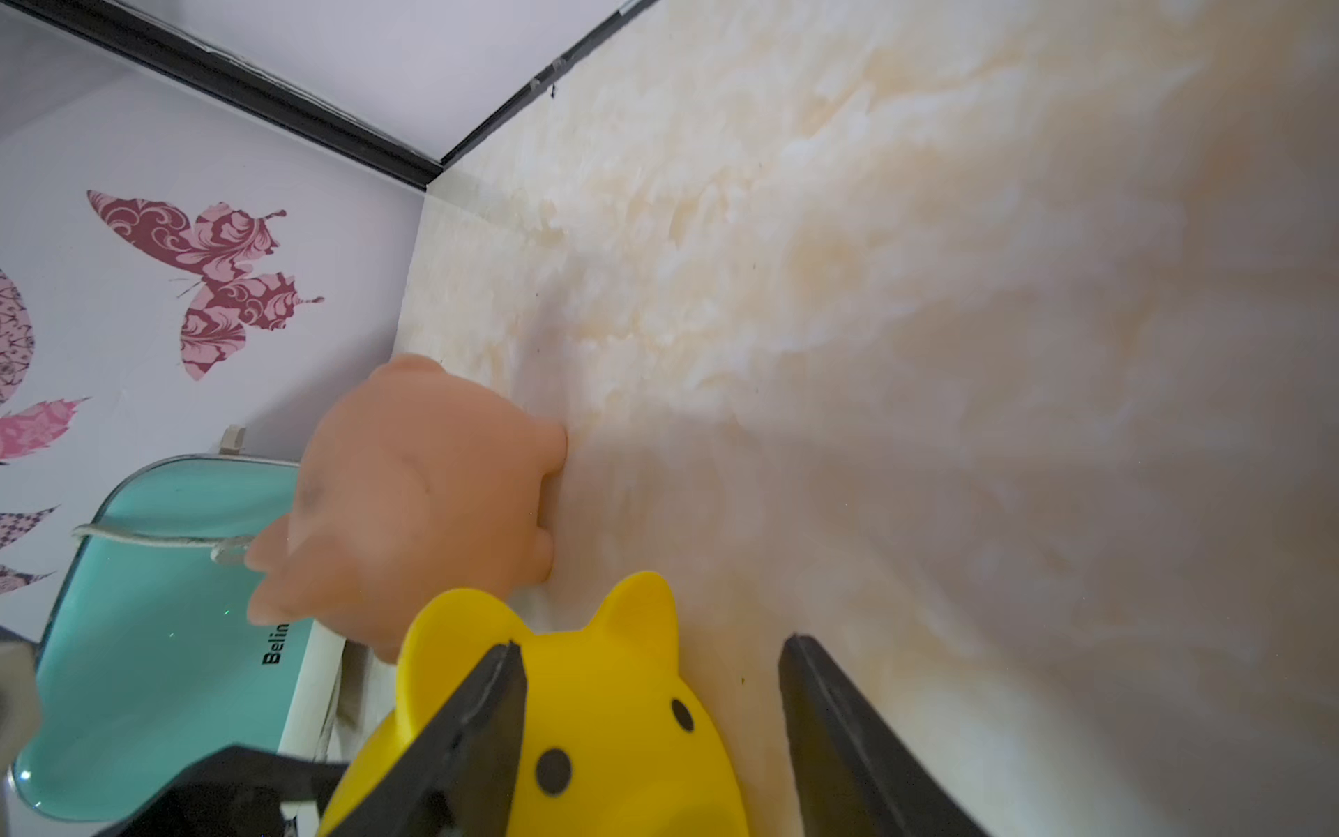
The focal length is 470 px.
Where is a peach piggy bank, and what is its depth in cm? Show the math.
Position in the image: (420, 499)
Endpoints: (300, 470), (531, 585)
Span in pixels = √((531 − 300)² + (585 − 470)²) = 258 px
Real span ≈ 10.4 cm
Distance = focal length × real span / span in pixels = 470 × 10.4 / 258 = 18.9 cm
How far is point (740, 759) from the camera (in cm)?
14.0
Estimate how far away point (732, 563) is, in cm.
15.4
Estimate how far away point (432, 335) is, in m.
0.448
